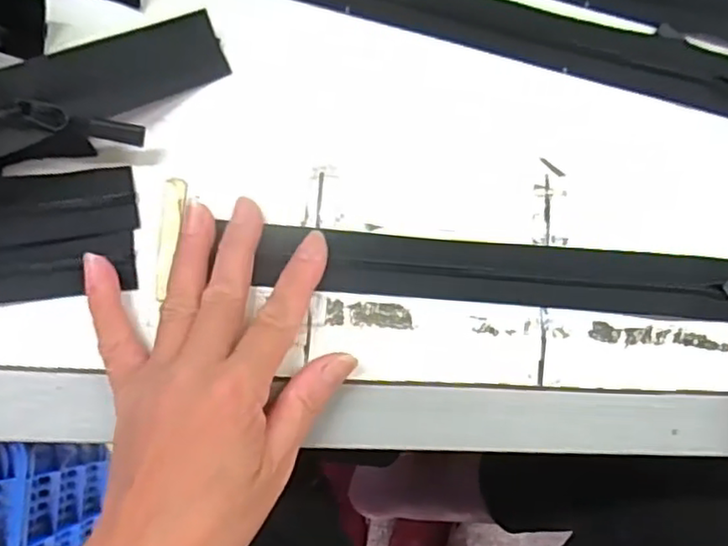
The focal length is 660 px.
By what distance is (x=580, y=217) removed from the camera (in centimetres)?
33.4

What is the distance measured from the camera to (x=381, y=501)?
2.372ft

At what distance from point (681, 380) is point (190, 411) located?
0.769ft

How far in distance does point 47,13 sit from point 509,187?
0.768ft

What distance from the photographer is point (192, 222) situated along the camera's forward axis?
0.308 m

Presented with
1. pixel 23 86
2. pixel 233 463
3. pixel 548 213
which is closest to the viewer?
pixel 233 463

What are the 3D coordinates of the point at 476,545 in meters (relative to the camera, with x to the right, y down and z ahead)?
(0.178, 0.432, 0.995)

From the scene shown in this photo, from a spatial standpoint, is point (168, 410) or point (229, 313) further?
point (229, 313)

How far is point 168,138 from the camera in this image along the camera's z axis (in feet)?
1.098

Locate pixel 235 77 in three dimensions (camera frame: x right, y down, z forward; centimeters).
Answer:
(-6.3, -9.4, 34.2)

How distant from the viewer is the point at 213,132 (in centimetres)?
33.7

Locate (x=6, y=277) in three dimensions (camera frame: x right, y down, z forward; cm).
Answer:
(-16.3, 0.4, 30.8)

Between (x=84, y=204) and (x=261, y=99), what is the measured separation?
9.9cm

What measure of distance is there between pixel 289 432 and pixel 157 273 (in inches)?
3.97

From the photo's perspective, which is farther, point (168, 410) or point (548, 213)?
point (548, 213)

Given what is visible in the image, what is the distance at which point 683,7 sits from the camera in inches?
14.01

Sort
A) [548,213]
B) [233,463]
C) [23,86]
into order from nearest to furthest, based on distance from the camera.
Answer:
[233,463], [23,86], [548,213]

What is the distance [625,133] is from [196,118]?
0.219 metres

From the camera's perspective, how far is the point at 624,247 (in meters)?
0.329

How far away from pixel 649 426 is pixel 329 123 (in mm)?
222

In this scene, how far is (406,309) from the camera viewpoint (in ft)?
1.057

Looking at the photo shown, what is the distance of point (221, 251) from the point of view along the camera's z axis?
307 millimetres

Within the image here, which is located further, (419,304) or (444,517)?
(444,517)
